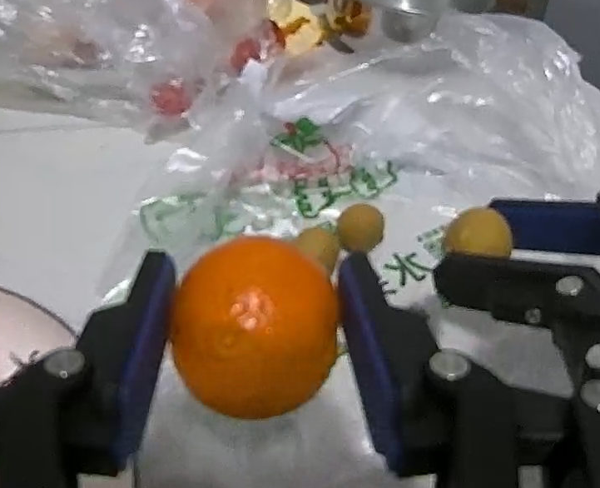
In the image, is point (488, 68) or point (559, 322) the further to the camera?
point (488, 68)

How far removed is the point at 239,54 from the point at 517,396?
339 millimetres

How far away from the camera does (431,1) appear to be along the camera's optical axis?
39.3cm

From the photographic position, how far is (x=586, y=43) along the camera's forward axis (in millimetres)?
585

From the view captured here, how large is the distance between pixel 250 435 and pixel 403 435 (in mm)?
135

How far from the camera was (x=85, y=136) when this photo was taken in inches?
13.07

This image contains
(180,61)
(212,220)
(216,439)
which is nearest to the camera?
(216,439)

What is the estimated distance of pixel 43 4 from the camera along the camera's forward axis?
28.5 cm

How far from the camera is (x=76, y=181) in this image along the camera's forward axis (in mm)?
298

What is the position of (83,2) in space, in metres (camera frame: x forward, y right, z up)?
(0.285, -0.142, 0.154)

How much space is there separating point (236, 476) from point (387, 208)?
180 mm

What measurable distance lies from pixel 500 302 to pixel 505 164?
202 mm

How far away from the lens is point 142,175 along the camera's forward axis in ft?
1.009

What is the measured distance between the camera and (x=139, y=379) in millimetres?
84

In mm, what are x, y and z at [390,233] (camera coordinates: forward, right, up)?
(289, 52, 5)

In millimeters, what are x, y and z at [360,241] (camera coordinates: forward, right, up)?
(264, 31, 1)

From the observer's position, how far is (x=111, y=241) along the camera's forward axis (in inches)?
10.45

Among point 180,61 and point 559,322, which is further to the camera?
point 180,61

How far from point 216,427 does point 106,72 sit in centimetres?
25.2

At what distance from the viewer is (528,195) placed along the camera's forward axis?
301 mm

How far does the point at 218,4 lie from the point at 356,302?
11.89 inches

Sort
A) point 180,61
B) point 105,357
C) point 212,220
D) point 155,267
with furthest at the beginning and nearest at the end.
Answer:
point 180,61
point 212,220
point 155,267
point 105,357

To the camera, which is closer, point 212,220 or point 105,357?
point 105,357
